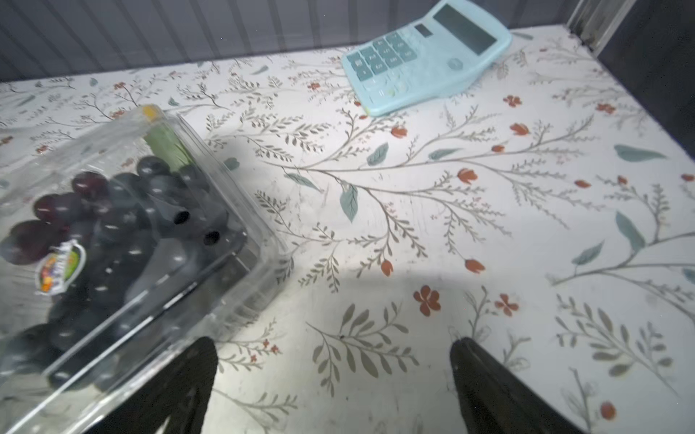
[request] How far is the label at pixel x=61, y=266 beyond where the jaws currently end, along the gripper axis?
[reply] Around 0.024 meters to go.
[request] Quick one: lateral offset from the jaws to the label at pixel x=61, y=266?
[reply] Maybe 0.125 meters left.
